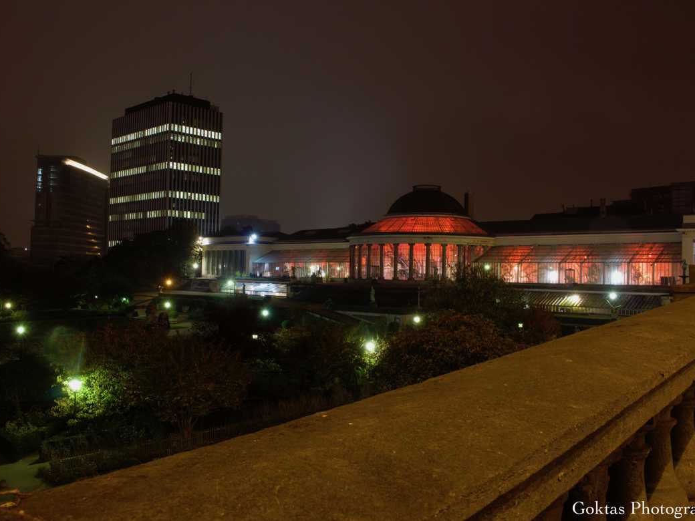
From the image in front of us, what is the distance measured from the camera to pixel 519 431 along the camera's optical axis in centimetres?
239

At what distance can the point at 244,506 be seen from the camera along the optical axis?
1798 millimetres

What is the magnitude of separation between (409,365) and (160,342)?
10.7 metres

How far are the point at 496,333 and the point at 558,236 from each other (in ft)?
141

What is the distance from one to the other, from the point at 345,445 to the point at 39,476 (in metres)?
21.6

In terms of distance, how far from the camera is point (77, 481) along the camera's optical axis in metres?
2.05

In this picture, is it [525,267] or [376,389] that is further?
[525,267]

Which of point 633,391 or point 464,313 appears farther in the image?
point 464,313

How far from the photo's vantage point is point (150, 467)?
215cm

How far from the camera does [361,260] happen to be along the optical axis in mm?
73972

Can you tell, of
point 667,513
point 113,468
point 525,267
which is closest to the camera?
point 667,513

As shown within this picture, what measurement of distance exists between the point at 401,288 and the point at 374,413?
59319 mm

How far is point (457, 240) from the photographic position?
6850 centimetres

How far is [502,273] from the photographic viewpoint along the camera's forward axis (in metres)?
65.8

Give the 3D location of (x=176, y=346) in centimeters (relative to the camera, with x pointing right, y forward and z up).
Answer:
(-715, 2579, -359)

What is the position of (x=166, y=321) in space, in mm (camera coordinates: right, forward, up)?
(-13067, 44651, -4423)

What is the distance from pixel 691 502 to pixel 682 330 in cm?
126

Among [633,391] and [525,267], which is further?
[525,267]

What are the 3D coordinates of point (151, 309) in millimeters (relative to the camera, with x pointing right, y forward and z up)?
(-17724, 55800, -4443)

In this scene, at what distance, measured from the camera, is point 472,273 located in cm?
3558

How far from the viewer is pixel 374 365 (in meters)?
30.9

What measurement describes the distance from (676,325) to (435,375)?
18151 mm

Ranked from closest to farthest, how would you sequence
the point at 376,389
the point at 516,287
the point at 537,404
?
the point at 537,404
the point at 376,389
the point at 516,287
